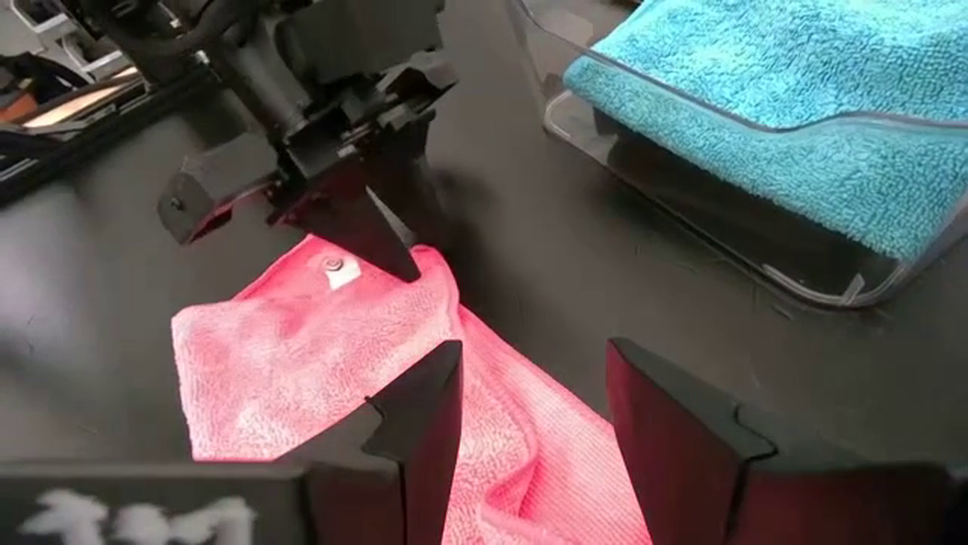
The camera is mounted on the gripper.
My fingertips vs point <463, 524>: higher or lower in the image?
Higher
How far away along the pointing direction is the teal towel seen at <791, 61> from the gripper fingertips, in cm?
17.2 cm
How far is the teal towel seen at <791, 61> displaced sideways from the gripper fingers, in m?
Right by 0.144 m
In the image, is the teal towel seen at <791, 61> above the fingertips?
Yes
